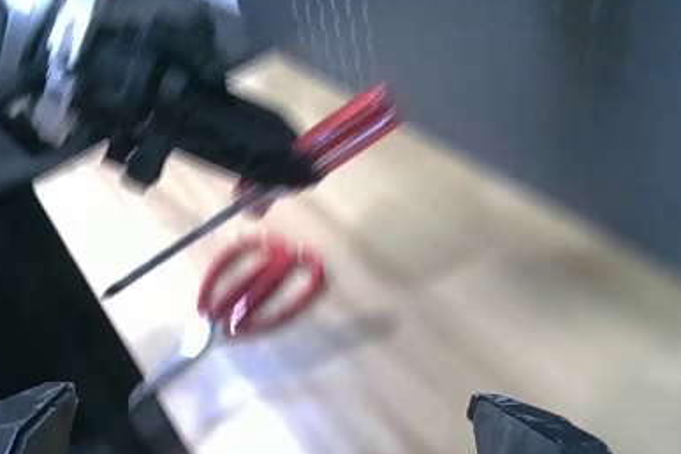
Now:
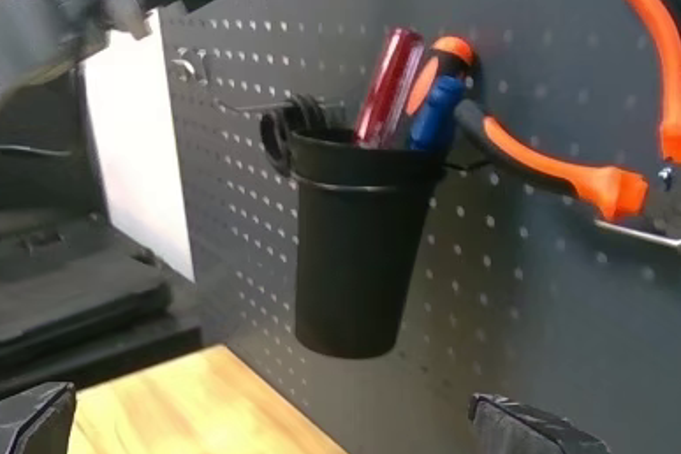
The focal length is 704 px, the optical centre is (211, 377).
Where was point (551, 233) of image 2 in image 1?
out of view
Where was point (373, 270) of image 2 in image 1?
out of view
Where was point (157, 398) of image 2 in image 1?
hidden
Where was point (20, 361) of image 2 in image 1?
hidden
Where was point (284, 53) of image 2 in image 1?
out of view
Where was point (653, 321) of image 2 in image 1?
out of view
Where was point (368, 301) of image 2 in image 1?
out of view
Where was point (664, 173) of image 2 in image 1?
out of view
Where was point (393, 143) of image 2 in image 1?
out of view
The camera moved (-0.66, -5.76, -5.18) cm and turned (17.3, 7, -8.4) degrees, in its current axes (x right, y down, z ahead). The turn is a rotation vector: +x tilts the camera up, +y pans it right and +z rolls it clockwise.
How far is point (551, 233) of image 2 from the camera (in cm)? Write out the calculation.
Same point in image 1: out of view, so can't triangulate
Depth ≈ 36.0 cm
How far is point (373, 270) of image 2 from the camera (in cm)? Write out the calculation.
Same point in image 1: out of view, so can't triangulate
Depth ≈ 36.7 cm
